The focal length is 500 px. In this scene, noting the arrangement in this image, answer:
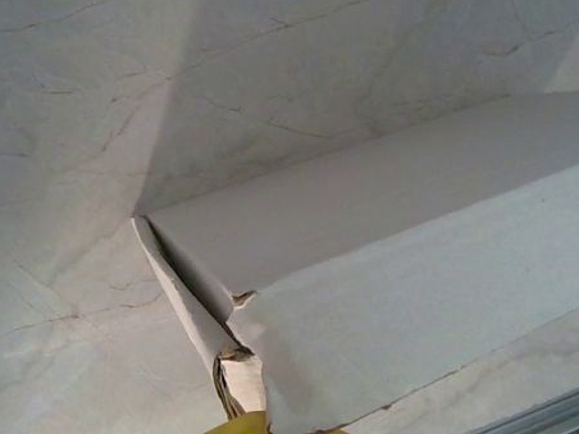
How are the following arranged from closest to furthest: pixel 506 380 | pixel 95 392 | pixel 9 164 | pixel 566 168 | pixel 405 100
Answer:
pixel 566 168, pixel 9 164, pixel 95 392, pixel 405 100, pixel 506 380

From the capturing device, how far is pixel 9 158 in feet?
0.592

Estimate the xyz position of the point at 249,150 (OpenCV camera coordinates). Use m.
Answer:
(-0.017, -0.028, 0.218)

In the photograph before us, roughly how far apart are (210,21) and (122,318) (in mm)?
127

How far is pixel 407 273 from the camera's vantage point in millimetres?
98

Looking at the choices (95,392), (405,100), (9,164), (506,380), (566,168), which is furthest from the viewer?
(506,380)

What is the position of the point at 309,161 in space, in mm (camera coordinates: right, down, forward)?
(9, -24, 226)

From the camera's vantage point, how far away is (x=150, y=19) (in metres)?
0.190

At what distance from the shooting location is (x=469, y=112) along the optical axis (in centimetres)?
25.2

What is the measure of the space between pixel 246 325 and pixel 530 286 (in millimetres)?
59

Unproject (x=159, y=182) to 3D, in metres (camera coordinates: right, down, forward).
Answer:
(-0.053, -0.014, 0.205)

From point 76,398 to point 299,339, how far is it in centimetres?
16.6

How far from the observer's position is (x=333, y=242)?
0.346ft

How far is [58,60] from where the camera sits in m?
0.180

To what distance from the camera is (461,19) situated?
0.247 meters

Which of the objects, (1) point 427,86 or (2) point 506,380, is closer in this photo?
(1) point 427,86

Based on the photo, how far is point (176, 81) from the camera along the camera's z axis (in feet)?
0.652

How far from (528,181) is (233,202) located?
0.096 m

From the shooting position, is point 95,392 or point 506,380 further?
point 506,380

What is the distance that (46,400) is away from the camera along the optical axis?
0.675 ft

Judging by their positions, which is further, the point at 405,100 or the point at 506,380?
the point at 506,380

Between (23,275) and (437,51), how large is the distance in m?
0.208

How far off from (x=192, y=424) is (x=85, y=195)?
0.123m
